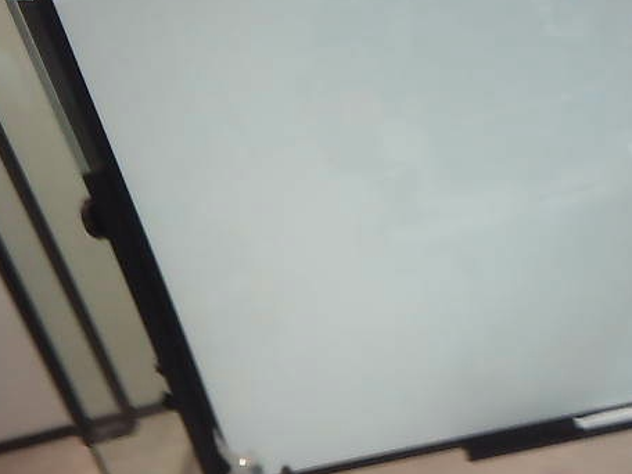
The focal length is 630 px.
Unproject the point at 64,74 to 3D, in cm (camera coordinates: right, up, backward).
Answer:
(-25.4, 16.5, -64.5)

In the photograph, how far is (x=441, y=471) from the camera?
1754mm

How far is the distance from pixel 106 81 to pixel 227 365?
355mm

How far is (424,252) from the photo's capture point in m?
0.71

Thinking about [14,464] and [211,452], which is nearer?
[211,452]

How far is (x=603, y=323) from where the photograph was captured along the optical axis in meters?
0.73

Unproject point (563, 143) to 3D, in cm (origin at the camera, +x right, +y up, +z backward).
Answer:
(26.2, 9.9, -66.2)

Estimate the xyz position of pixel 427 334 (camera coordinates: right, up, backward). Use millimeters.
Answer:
(133, -117, -747)

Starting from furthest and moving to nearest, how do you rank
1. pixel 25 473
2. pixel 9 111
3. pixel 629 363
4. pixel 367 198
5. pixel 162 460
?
1. pixel 25 473
2. pixel 162 460
3. pixel 9 111
4. pixel 629 363
5. pixel 367 198

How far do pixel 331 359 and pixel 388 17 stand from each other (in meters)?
0.40

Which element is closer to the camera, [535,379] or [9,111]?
[535,379]

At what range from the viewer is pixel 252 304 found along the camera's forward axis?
2.432 ft

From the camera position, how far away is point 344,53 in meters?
0.64

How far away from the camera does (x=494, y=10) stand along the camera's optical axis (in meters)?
0.62

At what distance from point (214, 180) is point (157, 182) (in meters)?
0.06

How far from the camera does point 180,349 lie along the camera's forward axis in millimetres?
751

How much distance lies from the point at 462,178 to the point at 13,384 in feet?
7.07

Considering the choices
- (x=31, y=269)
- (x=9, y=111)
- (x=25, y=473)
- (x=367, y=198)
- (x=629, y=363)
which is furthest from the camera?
(x=25, y=473)

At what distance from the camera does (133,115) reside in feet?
2.20

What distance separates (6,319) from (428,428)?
73.92 inches

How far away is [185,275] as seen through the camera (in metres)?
0.73

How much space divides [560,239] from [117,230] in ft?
1.61

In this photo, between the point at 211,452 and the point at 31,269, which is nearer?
the point at 211,452
